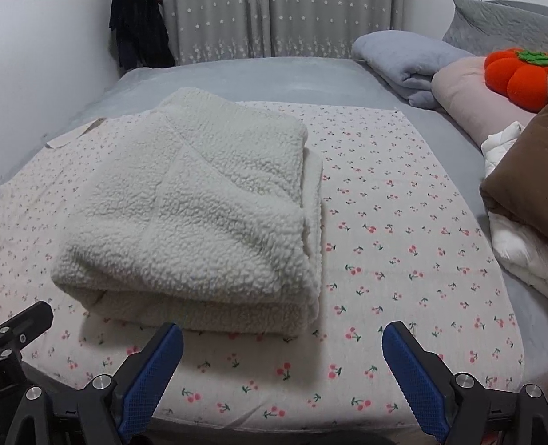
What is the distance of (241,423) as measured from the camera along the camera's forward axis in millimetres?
172

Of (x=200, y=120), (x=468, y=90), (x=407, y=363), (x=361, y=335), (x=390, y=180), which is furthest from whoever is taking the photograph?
(x=468, y=90)

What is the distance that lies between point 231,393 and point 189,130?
25.5 centimetres

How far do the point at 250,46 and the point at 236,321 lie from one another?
234.5 cm

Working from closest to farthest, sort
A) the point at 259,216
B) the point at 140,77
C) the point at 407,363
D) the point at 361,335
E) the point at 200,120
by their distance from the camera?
the point at 407,363 → the point at 259,216 → the point at 361,335 → the point at 200,120 → the point at 140,77

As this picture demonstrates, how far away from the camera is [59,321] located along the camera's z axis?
0.236m

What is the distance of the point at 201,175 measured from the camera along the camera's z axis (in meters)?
0.220

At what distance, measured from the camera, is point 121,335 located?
232mm

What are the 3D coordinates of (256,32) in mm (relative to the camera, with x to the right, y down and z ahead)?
(-161, -1571, 1839)

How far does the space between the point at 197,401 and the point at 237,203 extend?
0.548 feet

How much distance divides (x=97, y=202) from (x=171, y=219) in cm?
7.9

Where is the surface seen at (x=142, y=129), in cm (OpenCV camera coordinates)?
(-14.5, -10.6, 26.5)

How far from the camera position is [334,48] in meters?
1.939

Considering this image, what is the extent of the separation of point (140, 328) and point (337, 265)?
220mm

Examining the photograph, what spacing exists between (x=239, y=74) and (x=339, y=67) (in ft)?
1.540

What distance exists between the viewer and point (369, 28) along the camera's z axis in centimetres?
176.9

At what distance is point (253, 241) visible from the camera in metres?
0.182

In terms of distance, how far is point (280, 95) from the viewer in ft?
2.506

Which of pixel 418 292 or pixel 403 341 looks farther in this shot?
pixel 418 292

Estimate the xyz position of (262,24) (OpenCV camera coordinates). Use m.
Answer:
(-0.111, -1.623, 1.789)

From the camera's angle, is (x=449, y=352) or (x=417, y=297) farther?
(x=417, y=297)

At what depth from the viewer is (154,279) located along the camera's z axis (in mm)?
178

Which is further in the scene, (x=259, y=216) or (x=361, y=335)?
(x=361, y=335)
